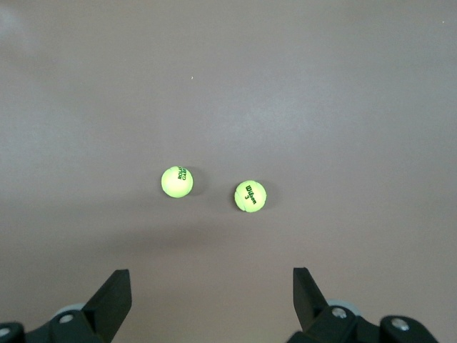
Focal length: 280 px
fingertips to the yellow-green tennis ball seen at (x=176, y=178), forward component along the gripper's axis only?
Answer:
40.9 cm.
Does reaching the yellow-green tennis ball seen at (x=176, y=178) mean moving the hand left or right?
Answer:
Left.
